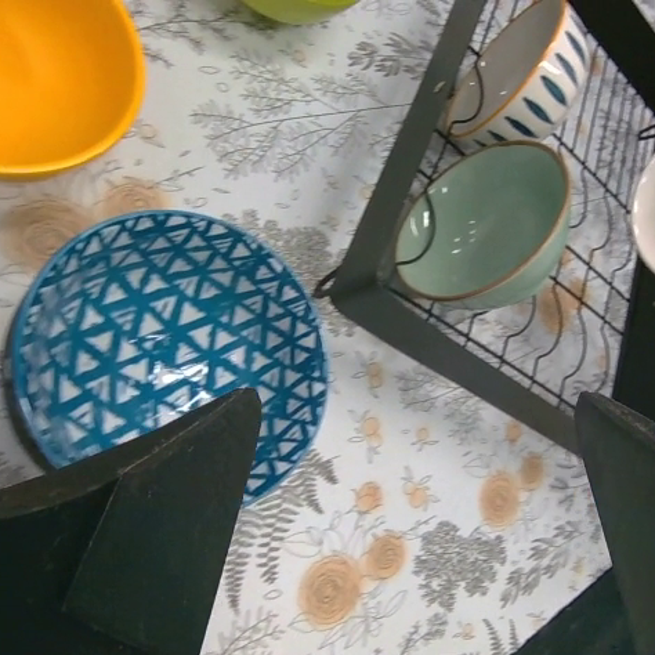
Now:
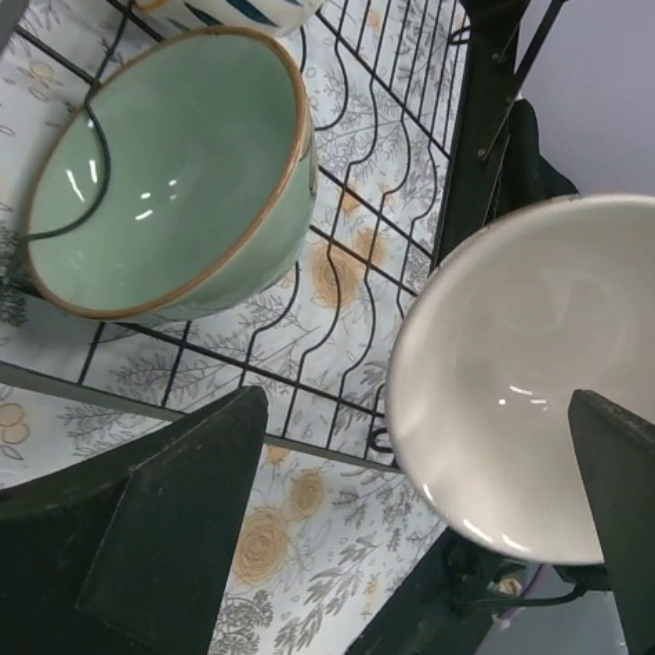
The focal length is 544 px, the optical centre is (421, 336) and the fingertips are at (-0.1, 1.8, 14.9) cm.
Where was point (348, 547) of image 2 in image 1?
[560, 526]
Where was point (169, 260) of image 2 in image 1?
[471, 276]
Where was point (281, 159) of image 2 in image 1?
[550, 216]
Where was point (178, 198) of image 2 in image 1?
[476, 241]
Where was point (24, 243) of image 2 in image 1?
[394, 267]
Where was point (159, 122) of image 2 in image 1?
[467, 197]
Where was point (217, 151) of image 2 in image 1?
[502, 213]
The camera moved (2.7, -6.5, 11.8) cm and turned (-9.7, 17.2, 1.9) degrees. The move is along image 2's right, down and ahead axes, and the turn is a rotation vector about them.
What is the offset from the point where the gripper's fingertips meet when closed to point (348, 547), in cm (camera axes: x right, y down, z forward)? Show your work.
Match in image 1: (560, 526)
Lens distortion: small
With the camera's turn undone = (560, 526) rotated by (9.7, -17.2, -1.9) degrees = (395, 421)
Shift in y = 421 − 547 = -126 px
Pixels from centre = 421 − 336 = 85 px
Depth = (focal length × move down − pixels from centre × move ahead) ÷ shift = (544 × (-6.5) − 85 × 11.8) ÷ (-126) = (-3536 − 1003) ÷ (-126) = -4539 ÷ (-126) = 36.0 cm
Right of the camera = (x − centre x) × depth ÷ focal length = (348 − 421) × 36.0 ÷ 544 = -4.8 cm
Down from the camera = (y − centre y) × depth ÷ focal length = (547 − 336) × 36.0 ÷ 544 = 14.0 cm
From the fingertips = (right, down, depth) − fingertips = (-4.8, 14.0, 36.0) − (-0.1, 1.8, 14.9) = (-4.7, 12.2, 21.1) cm
Would the fingertips close on that exact spot? no
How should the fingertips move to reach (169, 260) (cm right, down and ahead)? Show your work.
Match in image 1: (471, 276)
Lens distortion: small
With the camera's turn undone = (471, 276) rotated by (9.7, -17.2, -1.9) degrees = (301, 178)
Shift in x = 301 − 169 = 132 px
Pixels from centre = 301 − 421 = -120 px
Depth = (focal length × move right − pixels from centre × move ahead) ÷ shift = (544 × 2.7 − (-120) × 11.8) ÷ 132 = (1468.8 − (-1416)) ÷ 132 = 2884.8 ÷ 132 = 21.9 cm
Right of the camera ≈ -10.3 cm
Down from the camera ≈ -3.1 cm
From the fingertips = (right, down, depth) − fingertips = (-10.3, -3.1, 21.9) − (-0.1, 1.8, 14.9) = (-10.2, -4.9, 7.0) cm
Would the fingertips close on that exact spot? no
